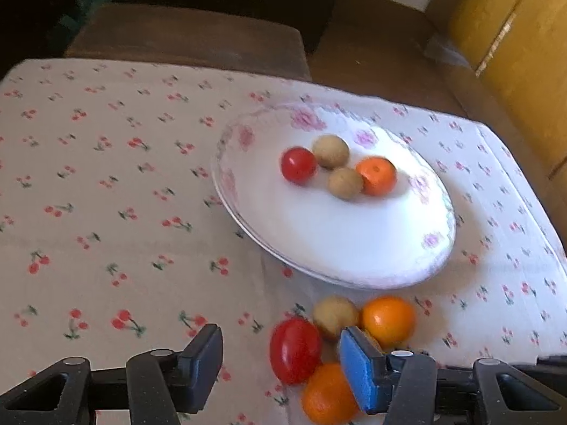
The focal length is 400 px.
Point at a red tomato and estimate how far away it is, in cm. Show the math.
Location: (295, 340)
Endpoints: (295, 316), (295, 383)
Size in the image = 383 - 316 = 67 px
True size: about 3.6 cm
Depth = focal length * true size / size in the image = 400 * 3.6 / 67 = 21.5 cm
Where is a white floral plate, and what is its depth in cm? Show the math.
Location: (391, 241)
Endpoints: (218, 143), (452, 248)
Size in the image = sqrt((452 - 218)^2 + (248 - 143)^2) = 256 px
True size: about 18.0 cm
Depth = focal length * true size / size in the image = 400 * 18.0 / 256 = 28.1 cm
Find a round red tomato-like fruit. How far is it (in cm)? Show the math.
Location: (299, 164)
Endpoints: (298, 146), (298, 184)
Size in the image = 184 - 146 = 38 px
True size: about 2.8 cm
Depth = focal length * true size / size in the image = 400 * 2.8 / 38 = 29.5 cm
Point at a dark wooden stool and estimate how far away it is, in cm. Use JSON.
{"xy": [119, 30], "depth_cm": 39.9}
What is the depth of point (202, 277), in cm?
24.2
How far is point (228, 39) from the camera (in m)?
0.44
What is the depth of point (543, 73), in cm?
76.3
